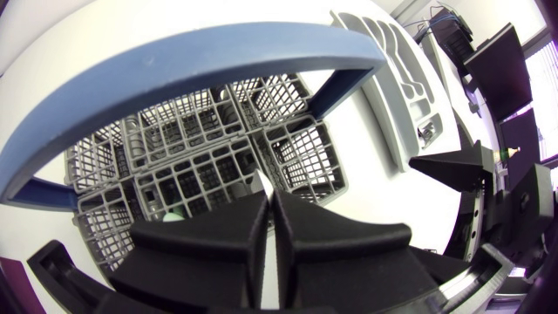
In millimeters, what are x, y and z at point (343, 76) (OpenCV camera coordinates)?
(44, -40, 110)

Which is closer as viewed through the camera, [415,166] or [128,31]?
[415,166]

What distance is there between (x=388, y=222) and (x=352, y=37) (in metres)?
0.352

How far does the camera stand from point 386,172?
1.066ft

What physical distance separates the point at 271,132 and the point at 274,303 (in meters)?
0.243

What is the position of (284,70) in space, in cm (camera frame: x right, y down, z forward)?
(0.4, -2.1, 5.5)

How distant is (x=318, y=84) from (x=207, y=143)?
258 millimetres

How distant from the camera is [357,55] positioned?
66 millimetres

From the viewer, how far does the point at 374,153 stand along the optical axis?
326mm

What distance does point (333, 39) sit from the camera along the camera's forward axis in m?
0.061

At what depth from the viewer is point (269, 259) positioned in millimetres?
230

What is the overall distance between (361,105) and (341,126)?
7.6 cm

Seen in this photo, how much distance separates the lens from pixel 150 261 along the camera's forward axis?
0.105 feet

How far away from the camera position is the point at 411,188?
338 mm

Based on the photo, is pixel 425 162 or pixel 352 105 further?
pixel 352 105

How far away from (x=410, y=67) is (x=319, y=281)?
61.8 centimetres

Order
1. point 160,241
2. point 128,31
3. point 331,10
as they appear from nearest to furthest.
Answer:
1. point 160,241
2. point 128,31
3. point 331,10

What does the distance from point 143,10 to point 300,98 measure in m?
0.387

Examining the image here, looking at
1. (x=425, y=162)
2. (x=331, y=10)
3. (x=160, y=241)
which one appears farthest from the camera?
(x=331, y=10)

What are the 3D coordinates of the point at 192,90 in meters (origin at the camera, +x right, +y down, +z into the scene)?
(-0.019, -0.012, 0.044)

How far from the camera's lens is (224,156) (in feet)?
0.432

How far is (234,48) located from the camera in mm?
44

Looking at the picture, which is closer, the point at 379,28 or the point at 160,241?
the point at 160,241
